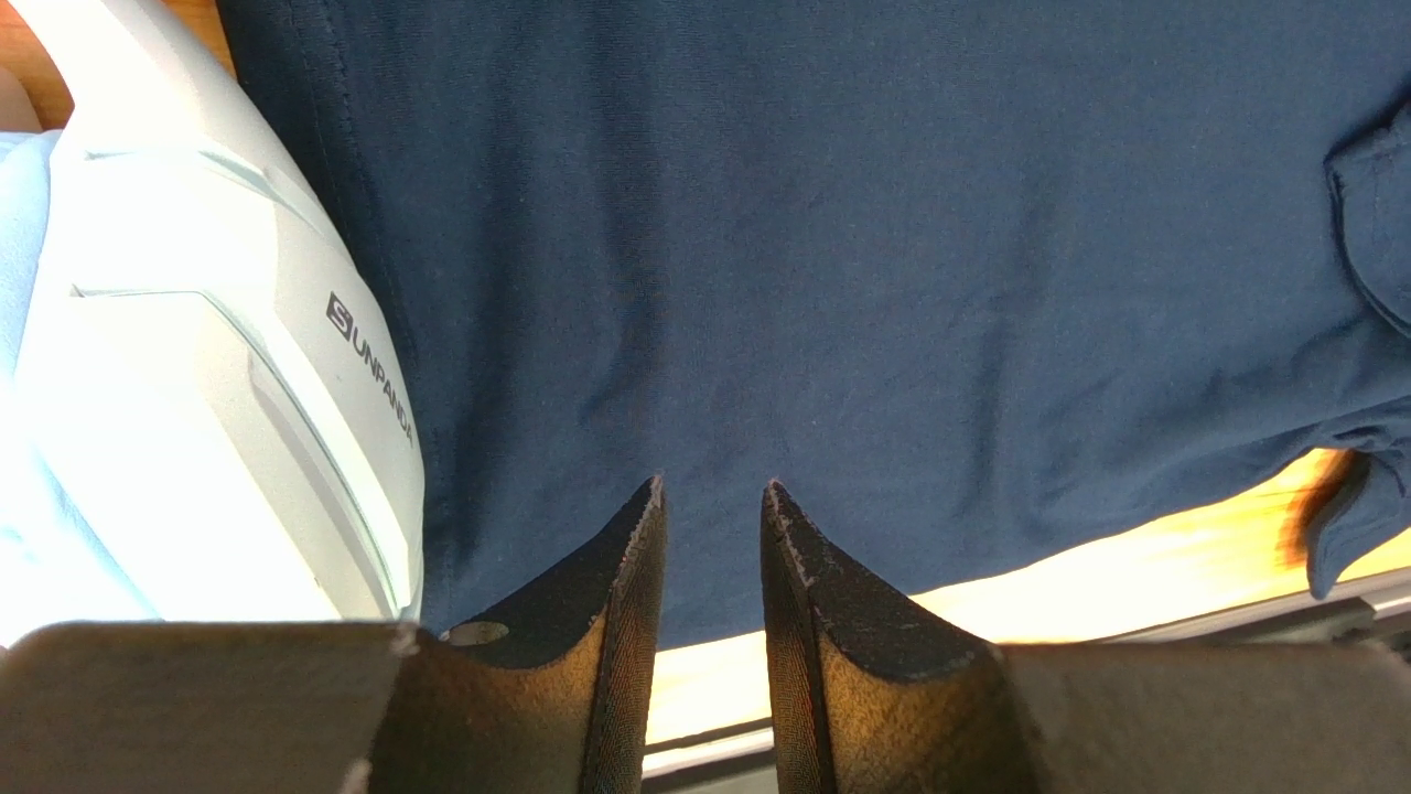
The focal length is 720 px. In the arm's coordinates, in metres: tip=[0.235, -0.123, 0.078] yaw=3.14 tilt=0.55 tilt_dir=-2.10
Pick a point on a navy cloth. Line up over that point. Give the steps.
Navy cloth: pixel (948, 260)
Where the gripper would land: (642, 375)
Error right in the image ≈ 0.099 m
Error up in the image ≈ 0.029 m
Image right, in the arm's axes = (cos(yaw), sin(yaw)) = (cos(3.14), sin(3.14)) = (-1.000, 0.002)
Image up, in the arm's axes = (-sin(yaw), cos(yaw)) = (-0.002, -1.000)
Move = error right × image right + error up × image up = 0.099 × (-1.000, 0.002) + 0.029 × (-0.002, -1.000) = (-0.099, -0.029) m
Target = tip + move = (0.235, -0.123) + (-0.099, -0.029) = (0.136, -0.152) m
Length of the move = √((-0.099)² + (-0.029)²) = 0.103 m
Already lined up (within 0.02 m)? 0.103 ≥ 0.02, so no
